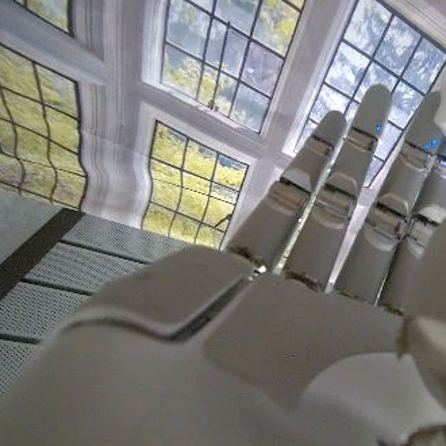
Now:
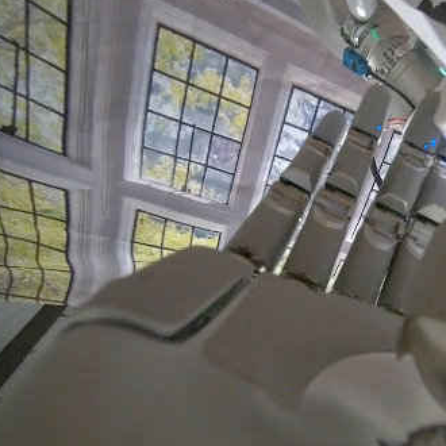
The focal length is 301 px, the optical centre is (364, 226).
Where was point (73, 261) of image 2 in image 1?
[87, 166]
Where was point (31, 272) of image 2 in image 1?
[44, 169]
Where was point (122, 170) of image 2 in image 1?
[139, 68]
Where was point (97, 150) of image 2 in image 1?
[110, 36]
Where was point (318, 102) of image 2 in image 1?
[390, 17]
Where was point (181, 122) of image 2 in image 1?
[213, 16]
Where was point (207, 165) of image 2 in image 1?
[240, 80]
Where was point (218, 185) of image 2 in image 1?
[251, 108]
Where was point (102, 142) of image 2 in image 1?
[115, 26]
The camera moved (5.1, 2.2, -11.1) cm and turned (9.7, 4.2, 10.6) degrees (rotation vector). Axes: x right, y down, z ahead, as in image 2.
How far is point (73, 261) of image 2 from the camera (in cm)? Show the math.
In image 1: (87, 166)
Lens distortion: small, but non-square pixels can throw off triangulation
Depth by eye ≈ 66.5 cm
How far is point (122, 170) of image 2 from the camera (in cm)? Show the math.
In image 1: (139, 68)
Lens distortion: small, but non-square pixels can throw off triangulation
Depth by eye ≈ 58.8 cm
